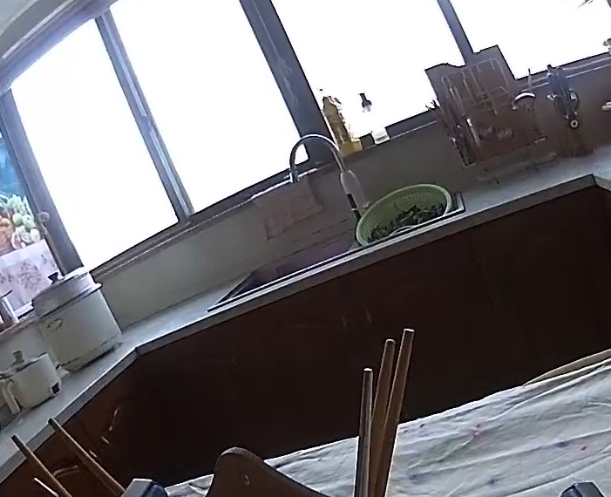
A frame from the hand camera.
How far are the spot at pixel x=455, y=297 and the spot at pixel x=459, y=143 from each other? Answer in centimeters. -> Roughly 54.1 centimeters in a straight line.
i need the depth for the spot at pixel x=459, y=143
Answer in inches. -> Its depth is about 63.5 inches.
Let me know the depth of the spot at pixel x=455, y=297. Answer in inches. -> 52.9 inches or so.
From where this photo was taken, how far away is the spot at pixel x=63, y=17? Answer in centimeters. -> Maybe 220.8 centimeters.
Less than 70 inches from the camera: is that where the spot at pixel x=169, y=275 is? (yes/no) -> No.
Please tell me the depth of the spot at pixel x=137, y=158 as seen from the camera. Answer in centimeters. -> 232.1 centimeters or so.
